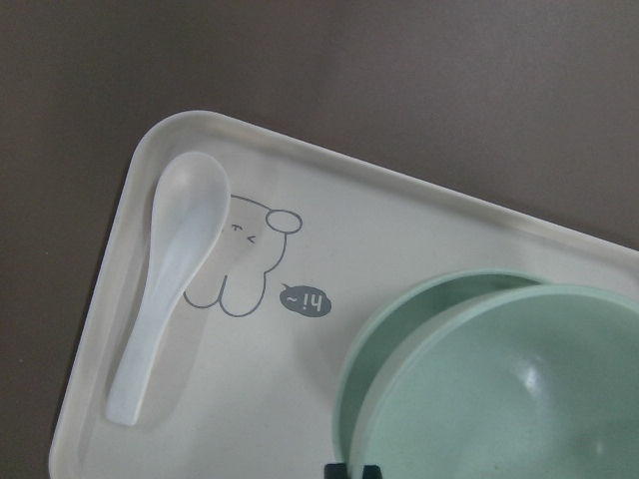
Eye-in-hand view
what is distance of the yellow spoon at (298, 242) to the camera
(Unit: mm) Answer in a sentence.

I'd need a view that shows the yellow spoon, and this one doesn't.

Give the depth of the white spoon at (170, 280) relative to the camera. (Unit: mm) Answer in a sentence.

Measured from the camera, the white spoon at (170, 280) is 230 millimeters away.

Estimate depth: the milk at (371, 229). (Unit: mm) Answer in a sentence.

The camera can't see the milk from here.

